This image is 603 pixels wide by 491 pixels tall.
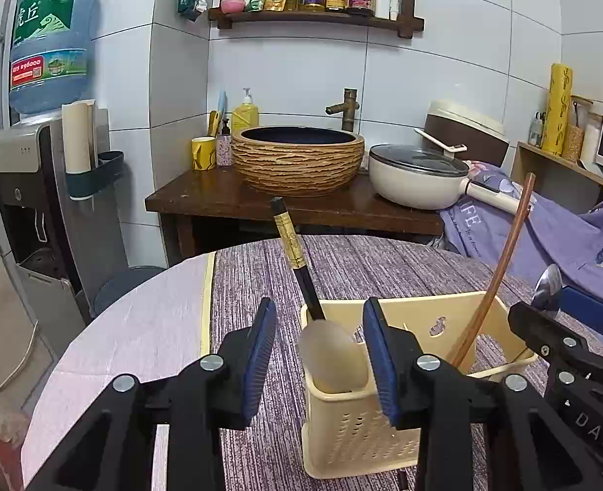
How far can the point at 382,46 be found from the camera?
0.884 m

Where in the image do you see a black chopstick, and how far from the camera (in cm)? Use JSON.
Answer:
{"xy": [296, 264], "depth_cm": 17.2}

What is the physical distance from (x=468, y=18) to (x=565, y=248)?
90.3 centimetres

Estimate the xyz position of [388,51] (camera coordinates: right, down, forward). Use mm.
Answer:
(306, -692, 892)

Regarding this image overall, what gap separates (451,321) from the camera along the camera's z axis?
198 mm

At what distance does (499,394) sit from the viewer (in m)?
0.061

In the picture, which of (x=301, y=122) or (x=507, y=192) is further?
(x=301, y=122)

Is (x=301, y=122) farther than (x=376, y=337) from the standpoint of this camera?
Yes

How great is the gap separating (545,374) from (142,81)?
1.038 metres

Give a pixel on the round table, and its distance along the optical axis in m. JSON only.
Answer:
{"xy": [137, 333], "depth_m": 0.333}

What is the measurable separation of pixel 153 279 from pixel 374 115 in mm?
932

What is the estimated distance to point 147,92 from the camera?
66.2 centimetres

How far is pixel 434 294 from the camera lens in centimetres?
43.6

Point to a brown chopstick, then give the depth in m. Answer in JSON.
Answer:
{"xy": [500, 274], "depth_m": 0.183}

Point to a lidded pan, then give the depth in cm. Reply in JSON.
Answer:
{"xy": [421, 178], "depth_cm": 66.3}

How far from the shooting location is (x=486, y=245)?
2.158 feet

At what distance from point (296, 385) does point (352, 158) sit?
0.603 meters

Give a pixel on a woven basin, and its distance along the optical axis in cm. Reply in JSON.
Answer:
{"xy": [299, 158], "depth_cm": 69.0}

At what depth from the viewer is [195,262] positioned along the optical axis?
478mm

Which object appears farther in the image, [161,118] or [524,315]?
[161,118]

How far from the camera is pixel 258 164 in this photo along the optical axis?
72.5cm

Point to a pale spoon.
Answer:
(330, 355)

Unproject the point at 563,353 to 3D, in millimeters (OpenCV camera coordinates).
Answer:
(106, 47, 83)
